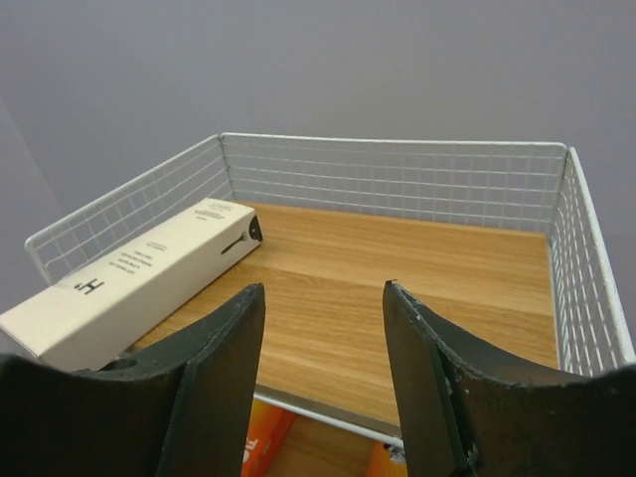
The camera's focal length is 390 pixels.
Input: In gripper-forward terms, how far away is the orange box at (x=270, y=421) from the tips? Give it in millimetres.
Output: 17
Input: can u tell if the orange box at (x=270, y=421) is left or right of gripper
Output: left
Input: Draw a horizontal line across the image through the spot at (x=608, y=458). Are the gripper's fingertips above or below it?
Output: above
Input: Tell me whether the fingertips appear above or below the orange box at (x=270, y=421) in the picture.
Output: above
